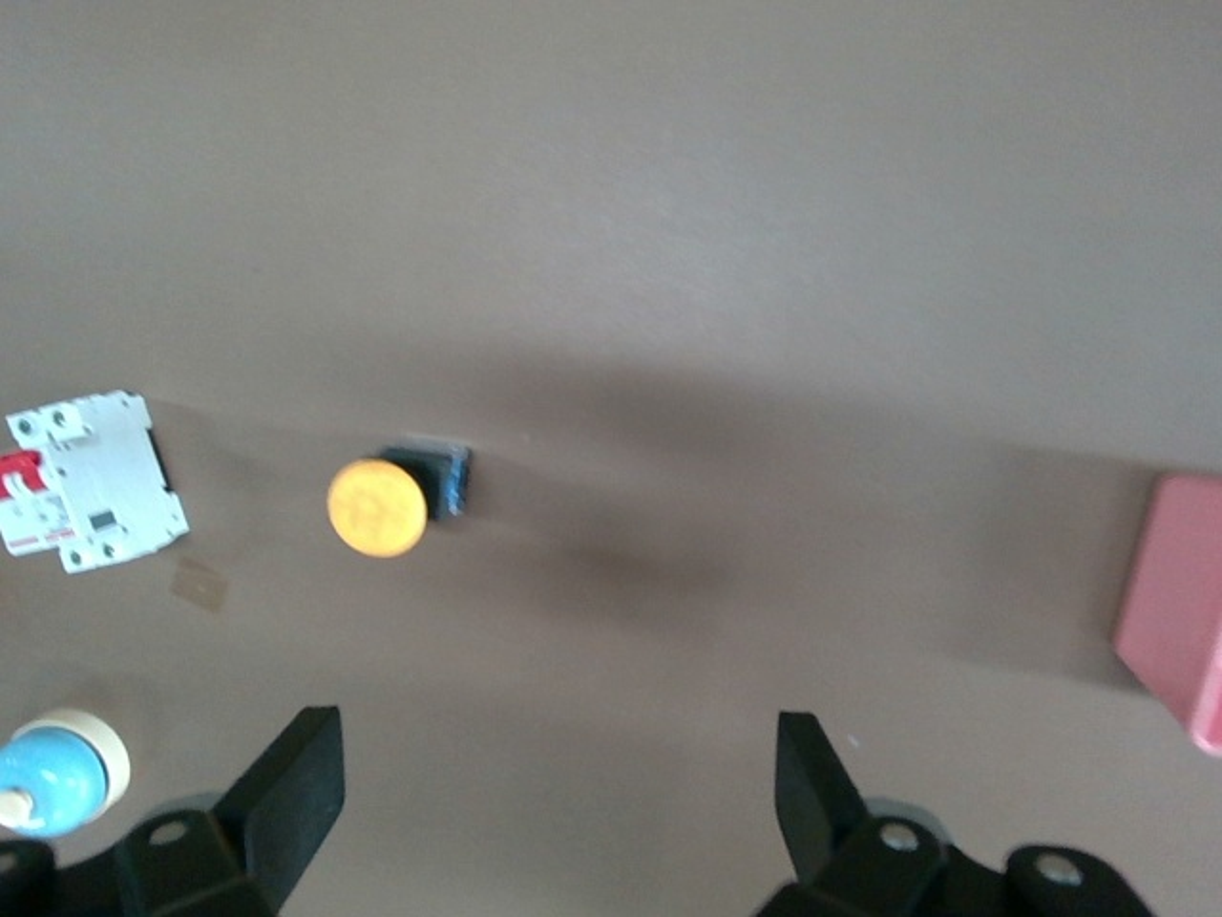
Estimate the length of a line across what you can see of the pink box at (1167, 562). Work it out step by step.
Real size ≈ 10.2 cm
Edges: (1167, 476), (1167, 707)
Size in the image = 707 - 476 = 231 px
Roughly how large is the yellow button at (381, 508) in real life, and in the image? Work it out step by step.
Real size ≈ 3.9 cm
Edges: (329, 508), (426, 508)
Size in the image = 426 - 329 = 97 px
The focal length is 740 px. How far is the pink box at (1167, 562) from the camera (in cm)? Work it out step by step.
Distance = focal length * real size / size in the image = 740 * 10.2 / 231 = 32.7 cm
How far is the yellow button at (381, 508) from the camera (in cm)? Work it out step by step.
Distance = focal length * real size / size in the image = 740 * 3.9 / 97 = 29.8 cm
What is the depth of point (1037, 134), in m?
0.317
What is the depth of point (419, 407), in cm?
36.1
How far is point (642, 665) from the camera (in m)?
0.378
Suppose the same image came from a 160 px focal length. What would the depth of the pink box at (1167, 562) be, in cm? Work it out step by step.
Distance = focal length * real size / size in the image = 160 * 10.2 / 231 = 7.1 cm
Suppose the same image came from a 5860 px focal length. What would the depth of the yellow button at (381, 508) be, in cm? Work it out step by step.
Distance = focal length * real size / size in the image = 5860 * 3.9 / 97 = 235.6 cm
